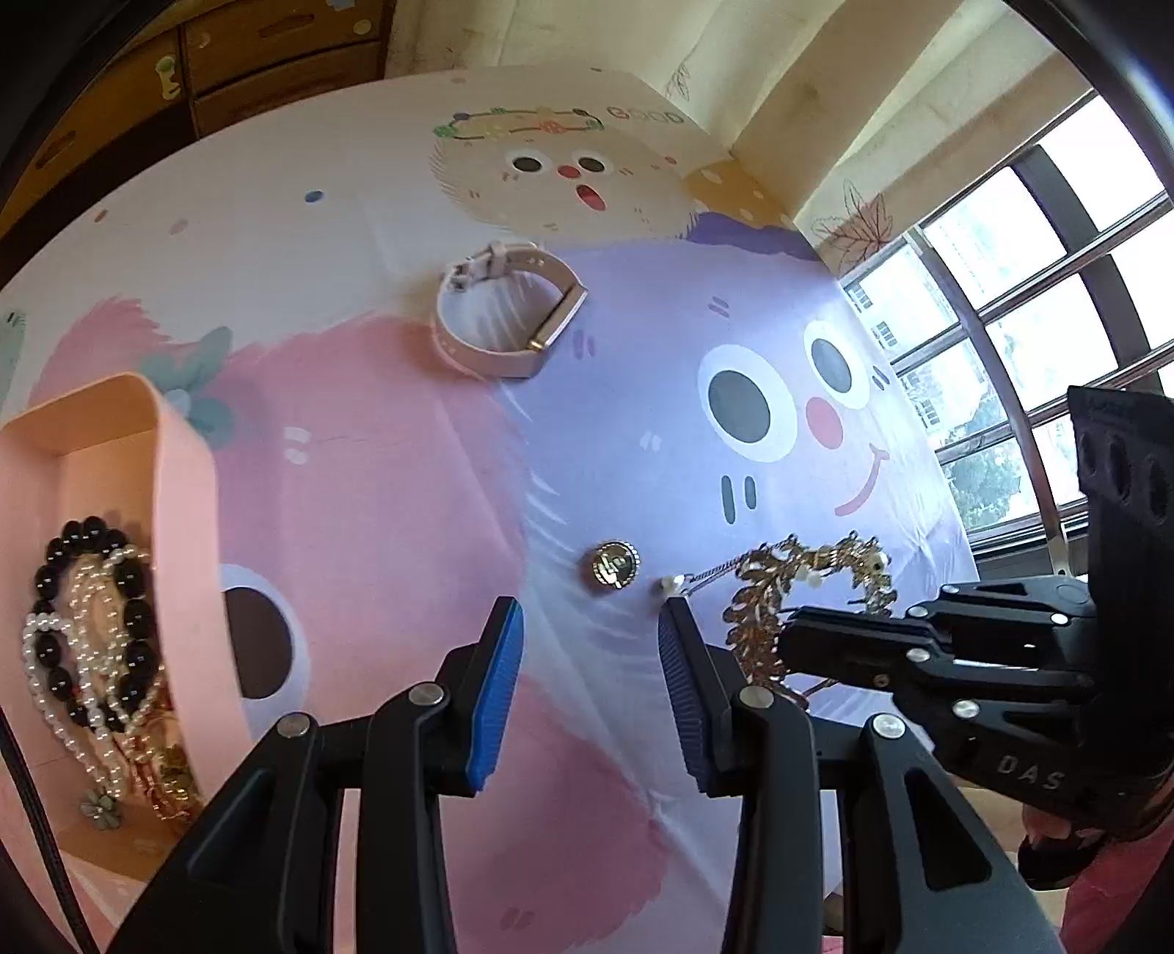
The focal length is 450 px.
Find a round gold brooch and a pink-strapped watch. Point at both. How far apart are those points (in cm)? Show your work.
Round gold brooch: pixel (613, 566), depth ≈ 17.7 cm
Pink-strapped watch: pixel (507, 309), depth ≈ 19.0 cm
Offset in the image plane ≈ 12.2 cm
Depth offset = 19.0 − 17.7 = 1.3 cm
Total distance = √(offset in the image plane² + depth offset²) = √(12.2² + 1.3²) = 12.3 cm
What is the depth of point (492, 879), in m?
0.130
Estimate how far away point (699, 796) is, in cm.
16.5
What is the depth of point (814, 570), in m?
0.141
